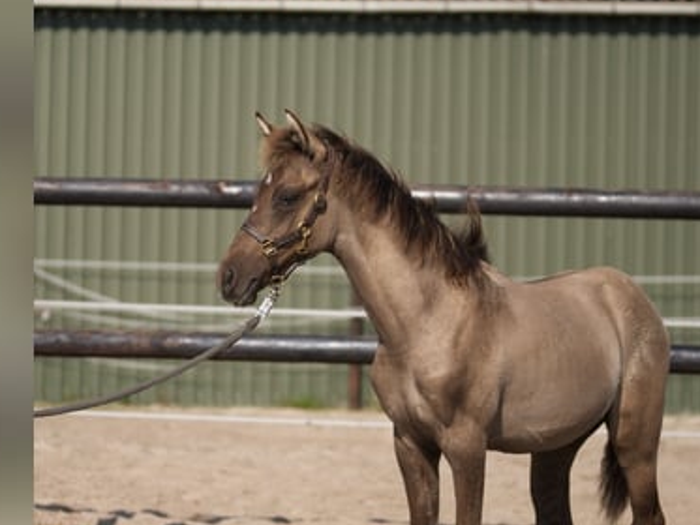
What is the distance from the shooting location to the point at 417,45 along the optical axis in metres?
13.0

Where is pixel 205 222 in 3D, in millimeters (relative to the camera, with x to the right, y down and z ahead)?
(-1284, -358, 13180)

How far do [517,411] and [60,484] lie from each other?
4351mm

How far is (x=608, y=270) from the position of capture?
441cm

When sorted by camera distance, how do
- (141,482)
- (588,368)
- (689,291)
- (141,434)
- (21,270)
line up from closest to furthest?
1. (21,270)
2. (588,368)
3. (141,482)
4. (141,434)
5. (689,291)

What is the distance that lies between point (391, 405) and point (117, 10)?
10054 millimetres

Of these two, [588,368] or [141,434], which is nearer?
[588,368]

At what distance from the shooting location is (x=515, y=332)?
12.9ft

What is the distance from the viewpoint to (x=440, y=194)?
5.47m

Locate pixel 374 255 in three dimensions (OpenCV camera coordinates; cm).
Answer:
(7, -2, 393)

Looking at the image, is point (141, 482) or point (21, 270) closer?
point (21, 270)

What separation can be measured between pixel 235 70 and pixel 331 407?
3137mm

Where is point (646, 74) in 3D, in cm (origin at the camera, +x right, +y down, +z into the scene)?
(261, -166, 1294)

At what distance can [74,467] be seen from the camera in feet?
27.0

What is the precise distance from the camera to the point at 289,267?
394 cm

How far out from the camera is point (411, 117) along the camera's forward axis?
516 inches

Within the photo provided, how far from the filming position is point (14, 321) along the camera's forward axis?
1.64m

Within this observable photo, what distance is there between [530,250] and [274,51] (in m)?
2.87

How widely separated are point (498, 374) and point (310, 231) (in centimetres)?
62

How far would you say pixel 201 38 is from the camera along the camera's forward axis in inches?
523

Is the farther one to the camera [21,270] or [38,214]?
[38,214]

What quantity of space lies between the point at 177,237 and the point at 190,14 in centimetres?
200

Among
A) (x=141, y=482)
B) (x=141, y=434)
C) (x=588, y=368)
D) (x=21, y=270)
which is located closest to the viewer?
(x=21, y=270)
